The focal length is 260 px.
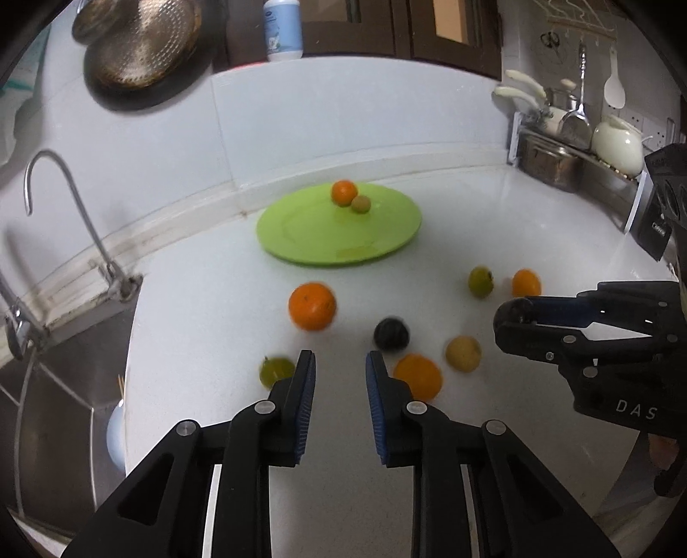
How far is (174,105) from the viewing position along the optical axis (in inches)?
9.93

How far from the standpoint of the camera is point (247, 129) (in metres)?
0.332

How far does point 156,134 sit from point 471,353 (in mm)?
470

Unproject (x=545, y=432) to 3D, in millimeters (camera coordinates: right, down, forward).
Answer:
(151, 105, 130)

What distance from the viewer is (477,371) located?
179 millimetres

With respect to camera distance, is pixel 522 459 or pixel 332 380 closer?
pixel 522 459

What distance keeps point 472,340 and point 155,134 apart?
1.535 feet

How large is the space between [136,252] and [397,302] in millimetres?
421

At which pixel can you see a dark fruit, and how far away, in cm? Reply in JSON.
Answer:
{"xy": [391, 335], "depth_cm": 19.0}

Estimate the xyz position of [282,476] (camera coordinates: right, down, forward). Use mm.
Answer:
(-37, 119, 136)

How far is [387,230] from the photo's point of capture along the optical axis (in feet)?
1.035

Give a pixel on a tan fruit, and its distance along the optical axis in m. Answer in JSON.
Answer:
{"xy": [361, 205], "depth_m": 0.350}

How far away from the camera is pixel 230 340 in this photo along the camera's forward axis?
0.221 m

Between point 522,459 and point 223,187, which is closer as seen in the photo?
point 522,459

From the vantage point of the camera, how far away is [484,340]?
0.653 feet

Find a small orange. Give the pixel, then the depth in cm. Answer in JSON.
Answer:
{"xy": [526, 283], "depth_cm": 20.9}

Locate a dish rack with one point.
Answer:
(605, 166)

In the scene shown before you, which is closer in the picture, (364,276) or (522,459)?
(522,459)

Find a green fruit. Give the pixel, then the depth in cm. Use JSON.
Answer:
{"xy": [277, 371], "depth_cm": 17.3}

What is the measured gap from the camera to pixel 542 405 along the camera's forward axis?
146 millimetres

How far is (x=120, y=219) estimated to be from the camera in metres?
0.313

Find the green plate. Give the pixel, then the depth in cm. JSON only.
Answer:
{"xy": [301, 241], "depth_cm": 31.6}

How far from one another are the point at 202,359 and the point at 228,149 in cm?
31.4
